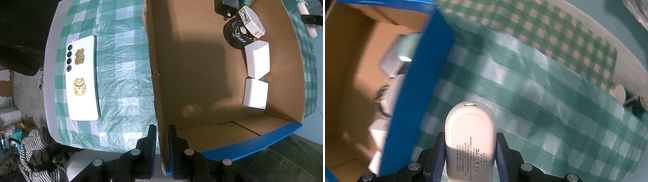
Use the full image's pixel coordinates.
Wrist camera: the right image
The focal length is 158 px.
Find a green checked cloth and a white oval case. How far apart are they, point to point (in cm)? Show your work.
Green checked cloth: at (553, 115), depth ~ 22.8 cm
White oval case: at (469, 143), depth ~ 9.9 cm
Difference in the image plane ~ 13.4 cm
Depth difference = 22.8 - 9.9 = 12.9 cm
Straight-line distance = sqrt(difference in the image plane**2 + depth difference**2) = sqrt(13.4**2 + 12.9**2) = 18.6 cm
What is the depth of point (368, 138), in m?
0.263
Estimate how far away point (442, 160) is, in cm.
9.5
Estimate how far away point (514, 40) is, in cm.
23.5
